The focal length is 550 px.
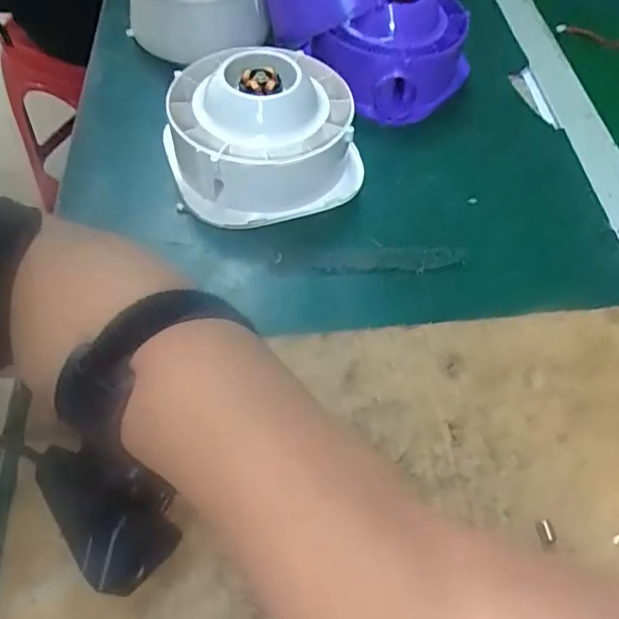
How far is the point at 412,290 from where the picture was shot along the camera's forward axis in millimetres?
358

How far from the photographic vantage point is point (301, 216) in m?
0.389

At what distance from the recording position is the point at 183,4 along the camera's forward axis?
46.7 centimetres

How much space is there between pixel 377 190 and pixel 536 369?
0.589 feet

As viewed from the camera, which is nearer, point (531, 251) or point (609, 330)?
point (609, 330)

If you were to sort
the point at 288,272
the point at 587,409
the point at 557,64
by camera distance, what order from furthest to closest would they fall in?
the point at 557,64, the point at 288,272, the point at 587,409

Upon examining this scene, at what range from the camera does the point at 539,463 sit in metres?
0.293

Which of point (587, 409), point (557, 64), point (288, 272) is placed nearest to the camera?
point (587, 409)

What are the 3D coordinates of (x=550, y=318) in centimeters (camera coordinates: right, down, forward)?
(15.0, 0.6, 34.0)

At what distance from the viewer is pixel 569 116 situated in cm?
47.2

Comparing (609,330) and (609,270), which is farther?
(609,270)

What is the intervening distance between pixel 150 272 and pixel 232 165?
129mm

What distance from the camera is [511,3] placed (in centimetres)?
55.8

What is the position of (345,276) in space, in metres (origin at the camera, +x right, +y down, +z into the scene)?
(0.024, -0.022, 0.361)

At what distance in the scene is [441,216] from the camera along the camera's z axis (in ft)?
1.283

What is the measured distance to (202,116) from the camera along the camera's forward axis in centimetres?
37.1

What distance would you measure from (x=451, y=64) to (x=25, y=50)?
0.908 metres

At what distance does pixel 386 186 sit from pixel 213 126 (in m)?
0.138

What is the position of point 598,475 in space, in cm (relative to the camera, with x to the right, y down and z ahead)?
(15.2, 8.7, 28.7)

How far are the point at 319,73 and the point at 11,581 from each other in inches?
14.58

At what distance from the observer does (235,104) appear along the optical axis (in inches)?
14.02
